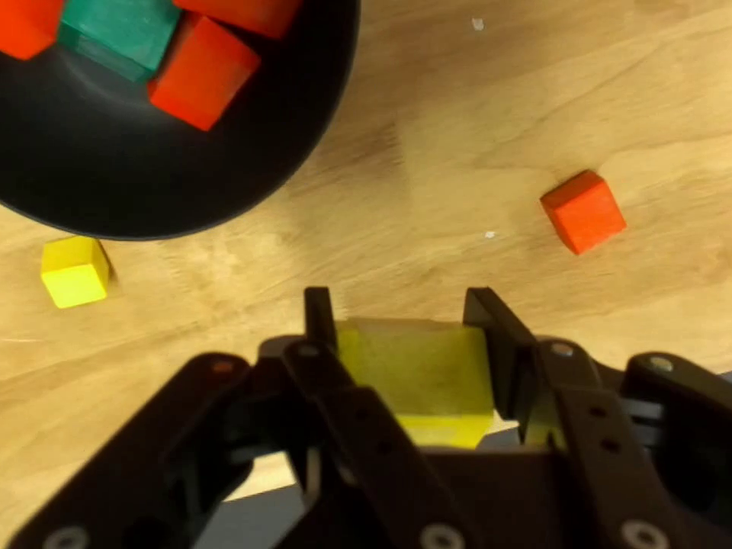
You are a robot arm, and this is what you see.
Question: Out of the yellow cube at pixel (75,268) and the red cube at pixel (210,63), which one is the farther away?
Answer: the yellow cube

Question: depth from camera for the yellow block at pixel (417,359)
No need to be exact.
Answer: 15 cm

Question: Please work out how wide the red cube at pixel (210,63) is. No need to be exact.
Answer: 3 cm

